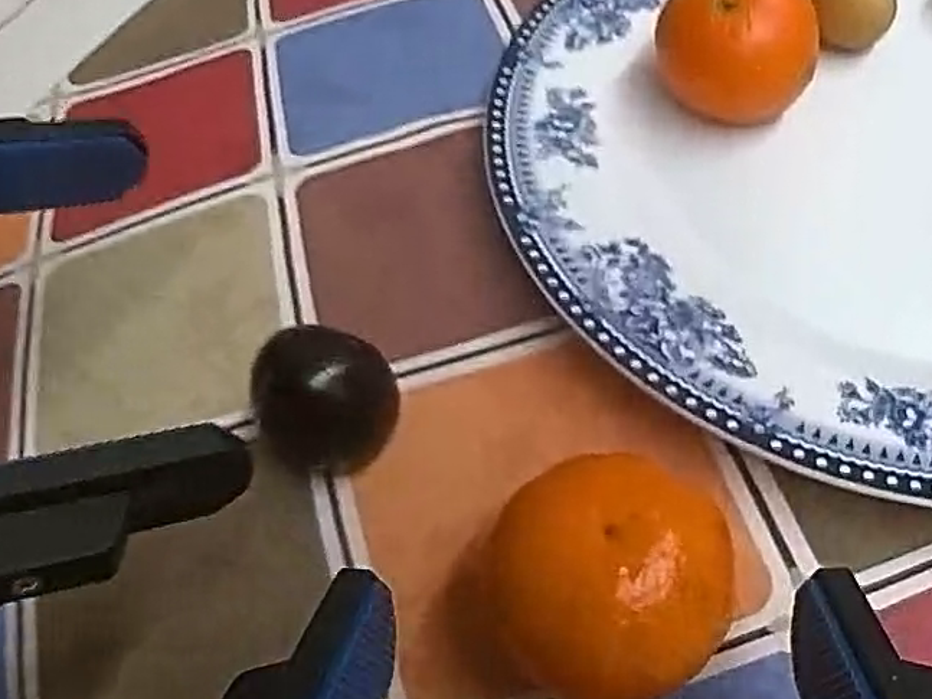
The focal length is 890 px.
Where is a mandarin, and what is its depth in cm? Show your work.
Pixel: (614, 572)
Edge pixels: (503, 508), (711, 658)
Apparent span = sqrt((711 - 503)^2 + (658 - 508)^2) = 256 px
Actual span: about 3.9 cm
Depth = focal length * actual span / apparent span = 890 * 3.9 / 256 = 13.6 cm
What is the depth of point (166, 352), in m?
0.191
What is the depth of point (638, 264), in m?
0.184
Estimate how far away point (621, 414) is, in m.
0.175
